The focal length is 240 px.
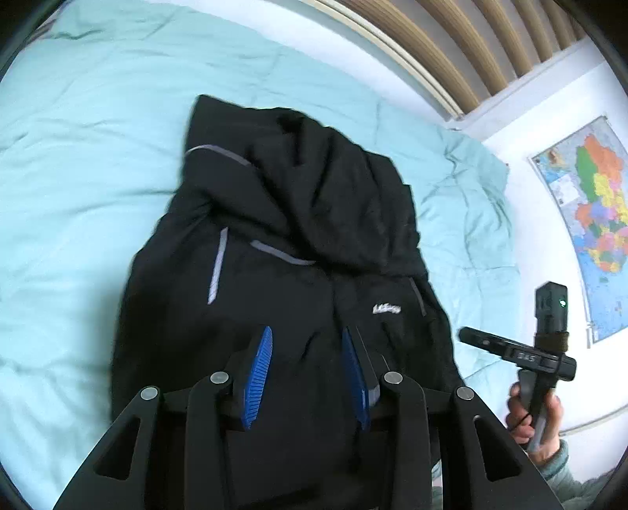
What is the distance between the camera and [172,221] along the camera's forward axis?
18.5cm

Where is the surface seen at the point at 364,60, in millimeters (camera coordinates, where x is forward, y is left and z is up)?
(617, -197, 735)

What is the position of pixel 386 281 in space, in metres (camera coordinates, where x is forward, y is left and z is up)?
(0.353, -0.116, -0.025)

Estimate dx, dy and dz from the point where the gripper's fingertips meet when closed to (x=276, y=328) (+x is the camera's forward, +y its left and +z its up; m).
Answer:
(0.080, 0.030, -0.023)

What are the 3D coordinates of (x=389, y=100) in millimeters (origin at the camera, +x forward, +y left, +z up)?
(786, -327, 680)

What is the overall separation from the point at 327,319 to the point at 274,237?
0.343ft

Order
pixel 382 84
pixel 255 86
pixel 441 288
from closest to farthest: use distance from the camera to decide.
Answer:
1. pixel 255 86
2. pixel 441 288
3. pixel 382 84

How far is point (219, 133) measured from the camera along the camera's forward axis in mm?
243

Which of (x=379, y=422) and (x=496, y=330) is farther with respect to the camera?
(x=496, y=330)

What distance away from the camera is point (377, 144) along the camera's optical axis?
59.1cm

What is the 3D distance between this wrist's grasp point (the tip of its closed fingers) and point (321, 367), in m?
0.11

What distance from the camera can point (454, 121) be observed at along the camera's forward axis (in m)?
0.87

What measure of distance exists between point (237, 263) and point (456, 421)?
20.4 cm

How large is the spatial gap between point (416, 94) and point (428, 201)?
22.19 inches

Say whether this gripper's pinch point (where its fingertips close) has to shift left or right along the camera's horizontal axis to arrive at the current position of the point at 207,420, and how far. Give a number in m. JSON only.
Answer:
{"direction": "left", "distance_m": 0.028}

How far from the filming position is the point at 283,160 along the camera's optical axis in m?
0.26

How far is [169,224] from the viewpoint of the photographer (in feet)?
0.60

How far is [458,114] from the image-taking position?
2.677 feet

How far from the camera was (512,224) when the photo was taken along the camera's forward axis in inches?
27.44

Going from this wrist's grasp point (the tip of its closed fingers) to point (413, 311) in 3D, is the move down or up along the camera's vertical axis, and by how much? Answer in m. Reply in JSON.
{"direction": "down", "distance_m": 0.042}

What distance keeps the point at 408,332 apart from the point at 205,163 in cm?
35.2

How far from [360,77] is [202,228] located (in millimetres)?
870

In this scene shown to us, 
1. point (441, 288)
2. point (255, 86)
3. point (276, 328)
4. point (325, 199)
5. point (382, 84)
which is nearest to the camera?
point (276, 328)

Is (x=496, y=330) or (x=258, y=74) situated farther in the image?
(x=496, y=330)

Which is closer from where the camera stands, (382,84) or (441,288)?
(441,288)

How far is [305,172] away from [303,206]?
0.04 m

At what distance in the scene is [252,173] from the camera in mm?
243
